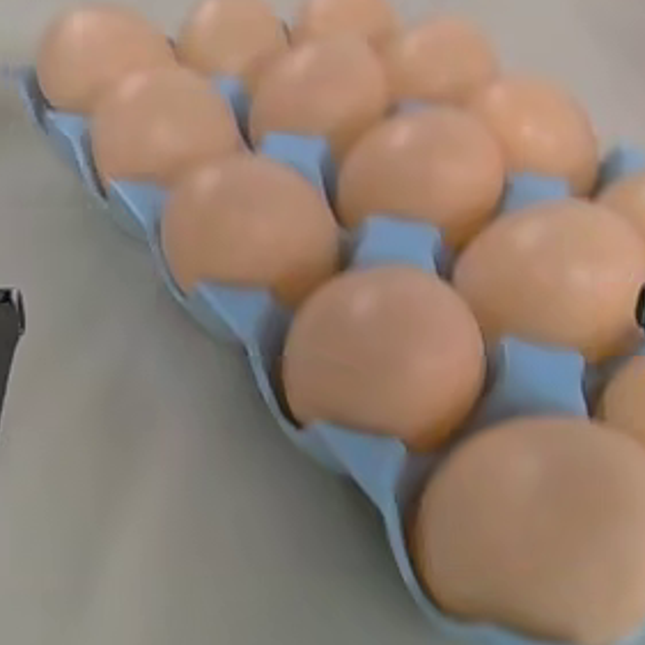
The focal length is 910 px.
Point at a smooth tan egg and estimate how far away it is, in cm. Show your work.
Position in the image: (382, 350)
Edges: (289, 330), (482, 373)
Span in pixels = √((482 − 289)² + (373 − 330)²) = 198 px
True span ≈ 4.0 cm
Distance from the camera = focal length × true span ÷ span in pixels = 910 × 4.0 ÷ 198 = 18.4 cm
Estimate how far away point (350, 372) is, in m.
0.178
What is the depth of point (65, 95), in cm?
27.8
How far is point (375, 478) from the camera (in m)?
0.164
